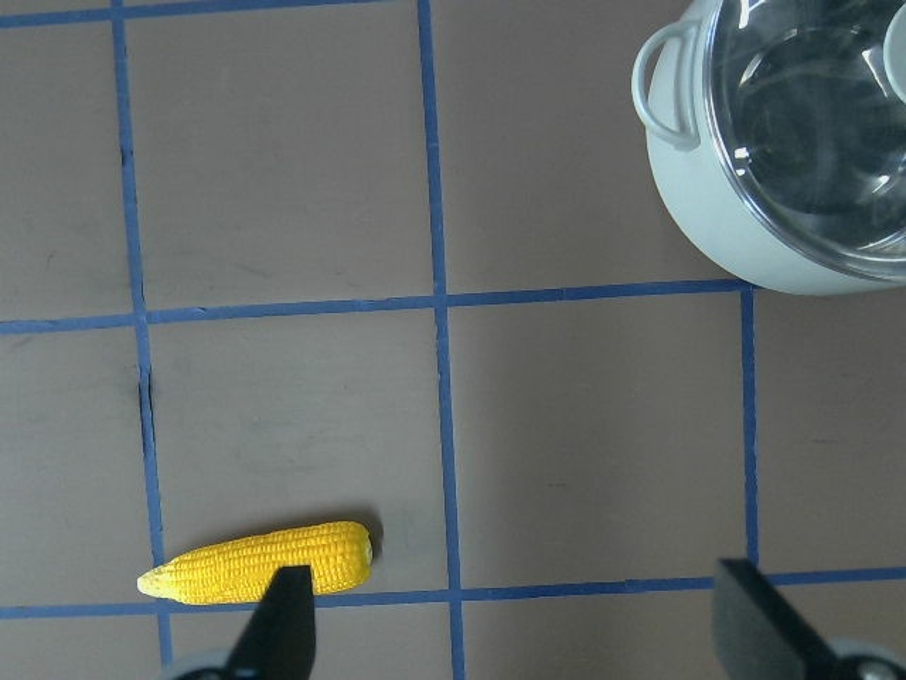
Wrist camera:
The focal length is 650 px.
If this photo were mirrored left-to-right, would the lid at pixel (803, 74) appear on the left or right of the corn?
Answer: left
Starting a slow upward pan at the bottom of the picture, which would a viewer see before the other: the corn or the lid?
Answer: the corn
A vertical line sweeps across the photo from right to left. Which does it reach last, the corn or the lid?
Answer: the corn
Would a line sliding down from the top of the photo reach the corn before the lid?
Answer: no
